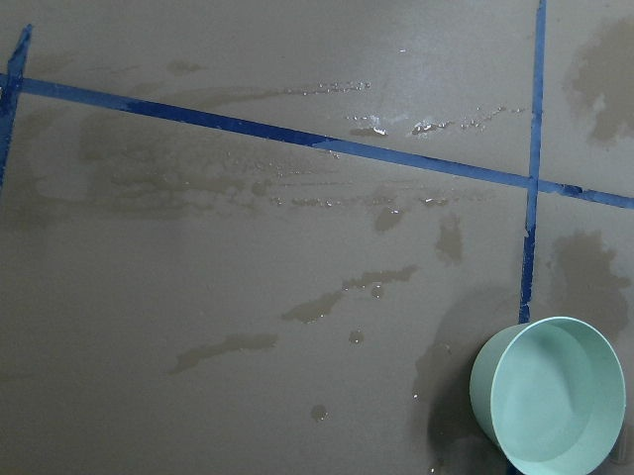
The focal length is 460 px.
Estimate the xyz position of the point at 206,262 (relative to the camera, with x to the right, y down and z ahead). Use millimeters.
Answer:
(-76, 16, 317)

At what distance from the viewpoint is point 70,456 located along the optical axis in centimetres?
28.8

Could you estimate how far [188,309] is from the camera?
31.2 cm

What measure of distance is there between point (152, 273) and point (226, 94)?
0.445 feet

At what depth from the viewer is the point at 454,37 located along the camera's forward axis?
382mm

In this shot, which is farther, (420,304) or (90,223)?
(420,304)

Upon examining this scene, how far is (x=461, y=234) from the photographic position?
0.37 metres

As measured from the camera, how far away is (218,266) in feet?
1.05

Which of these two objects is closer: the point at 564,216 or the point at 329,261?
the point at 329,261

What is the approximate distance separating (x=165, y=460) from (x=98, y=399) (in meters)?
0.06

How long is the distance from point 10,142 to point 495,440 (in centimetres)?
38.3

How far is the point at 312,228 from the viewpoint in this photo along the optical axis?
0.34 meters

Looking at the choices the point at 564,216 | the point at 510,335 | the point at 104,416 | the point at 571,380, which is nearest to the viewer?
the point at 104,416

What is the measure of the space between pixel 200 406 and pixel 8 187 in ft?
0.61

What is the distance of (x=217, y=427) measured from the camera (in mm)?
312

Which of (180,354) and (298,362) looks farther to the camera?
(298,362)

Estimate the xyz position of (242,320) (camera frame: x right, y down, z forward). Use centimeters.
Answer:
(-5.2, 5.6, 32.1)

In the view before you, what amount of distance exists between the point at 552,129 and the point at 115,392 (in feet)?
1.32

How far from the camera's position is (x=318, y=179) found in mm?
342

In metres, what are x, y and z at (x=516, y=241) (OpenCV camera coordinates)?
(0.166, 0.001, 0.385)

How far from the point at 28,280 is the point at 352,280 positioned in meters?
0.21

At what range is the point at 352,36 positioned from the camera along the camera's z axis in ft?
1.17

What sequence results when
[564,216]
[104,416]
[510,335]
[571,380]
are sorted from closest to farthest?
[104,416] < [510,335] < [571,380] < [564,216]
